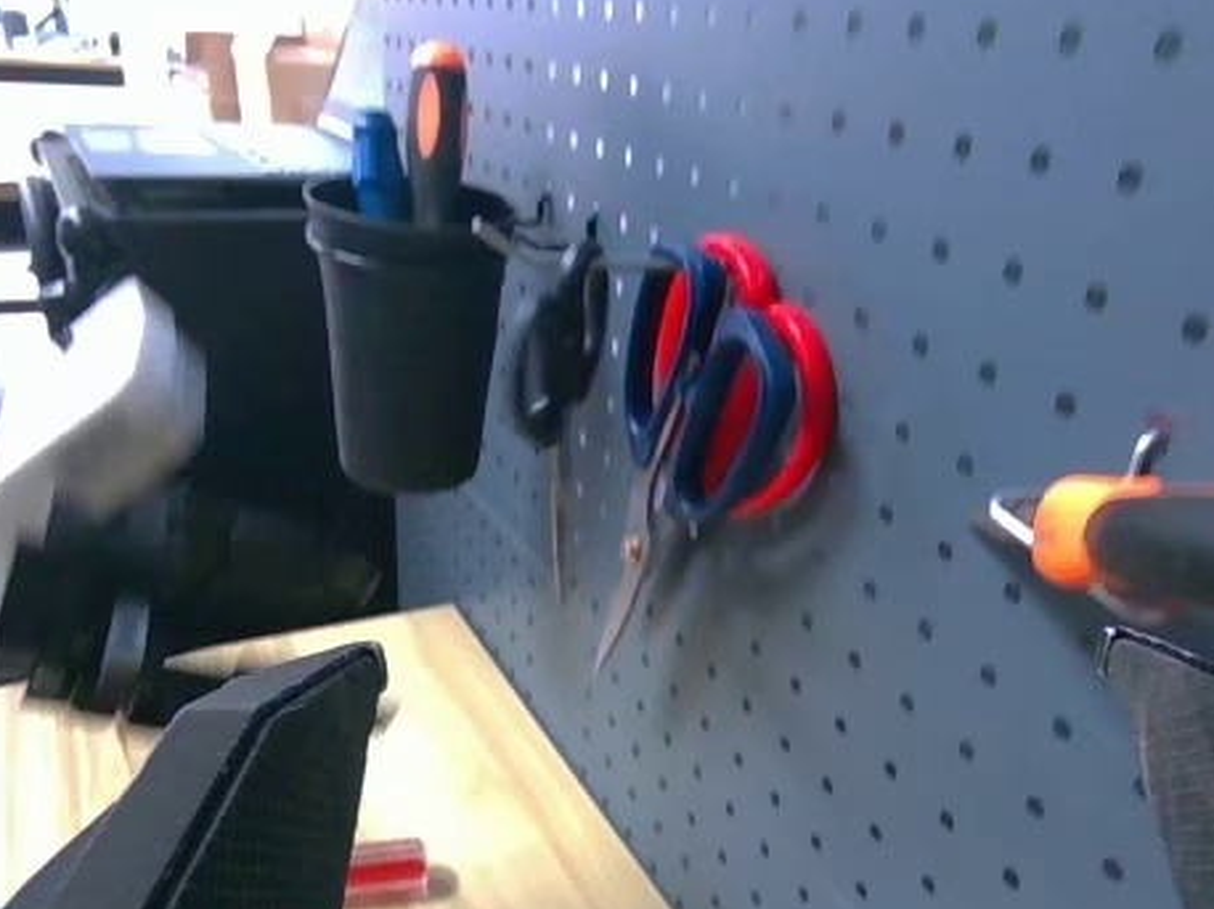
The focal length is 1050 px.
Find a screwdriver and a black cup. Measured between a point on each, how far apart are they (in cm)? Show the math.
Screwdriver: at (436, 144), depth ≈ 40.4 cm
Black cup: at (412, 292), depth ≈ 40.6 cm
Difference in the image plane ≈ 5.9 cm
Depth difference = 40.6 - 40.4 = 0.2 cm
Total distance = sqrt(difference in the image plane^2 + depth difference^2) = sqrt(5.9^2 + 0.2^2) = 5.9 cm
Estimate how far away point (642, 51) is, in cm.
36.7
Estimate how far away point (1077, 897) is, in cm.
25.6
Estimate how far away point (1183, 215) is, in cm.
20.6
